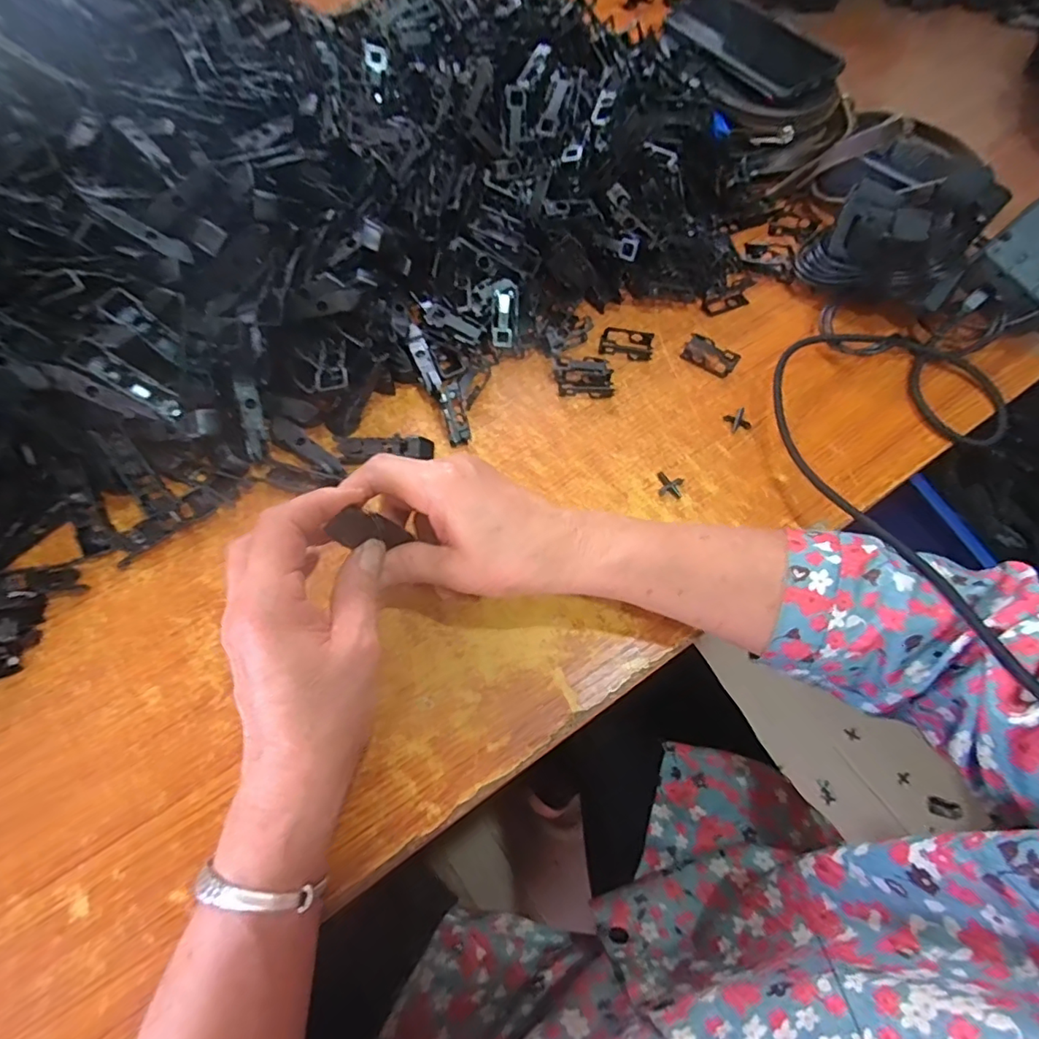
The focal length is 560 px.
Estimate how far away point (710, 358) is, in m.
0.41
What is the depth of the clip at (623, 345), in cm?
42.3
